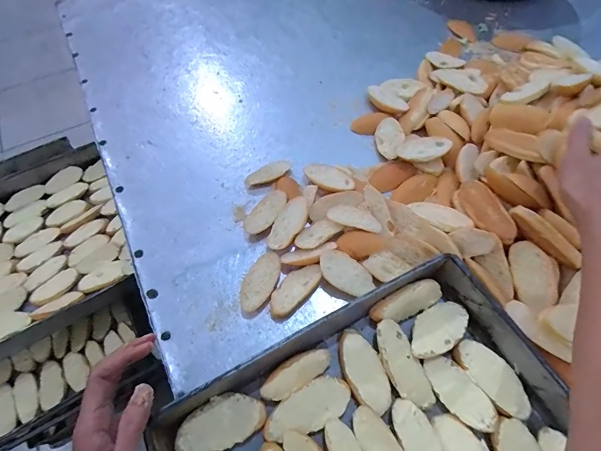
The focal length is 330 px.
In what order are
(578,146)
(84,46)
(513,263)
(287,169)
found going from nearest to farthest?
(578,146) < (513,263) < (287,169) < (84,46)

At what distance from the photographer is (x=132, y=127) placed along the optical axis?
1.899 feet

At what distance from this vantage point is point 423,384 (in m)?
0.366

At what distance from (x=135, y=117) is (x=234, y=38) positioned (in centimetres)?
26.1

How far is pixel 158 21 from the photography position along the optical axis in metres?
0.714

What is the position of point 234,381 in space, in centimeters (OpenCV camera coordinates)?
(-6.9, 16.3, 35.0)

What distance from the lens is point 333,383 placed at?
0.363 m

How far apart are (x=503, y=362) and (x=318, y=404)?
0.211 m

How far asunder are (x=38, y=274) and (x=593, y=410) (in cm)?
81.2

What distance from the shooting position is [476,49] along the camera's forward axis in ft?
2.153

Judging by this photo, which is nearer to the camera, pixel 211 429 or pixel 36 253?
pixel 211 429

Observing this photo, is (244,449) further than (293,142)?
No

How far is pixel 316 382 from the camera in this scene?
1.196ft

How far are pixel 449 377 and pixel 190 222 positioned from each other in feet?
1.267

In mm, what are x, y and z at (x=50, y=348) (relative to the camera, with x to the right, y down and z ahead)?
(-471, 232, 631)

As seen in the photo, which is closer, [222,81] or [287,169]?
[287,169]

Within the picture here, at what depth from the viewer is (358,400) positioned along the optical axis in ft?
1.169

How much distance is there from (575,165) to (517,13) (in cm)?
58.5

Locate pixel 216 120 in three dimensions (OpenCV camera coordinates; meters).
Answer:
(-0.146, -0.182, 0.583)

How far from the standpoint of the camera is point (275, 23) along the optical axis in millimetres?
700

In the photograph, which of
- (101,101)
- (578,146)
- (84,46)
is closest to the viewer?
(578,146)

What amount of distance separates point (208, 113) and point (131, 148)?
14.1 centimetres

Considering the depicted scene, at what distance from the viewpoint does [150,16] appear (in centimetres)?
72.6
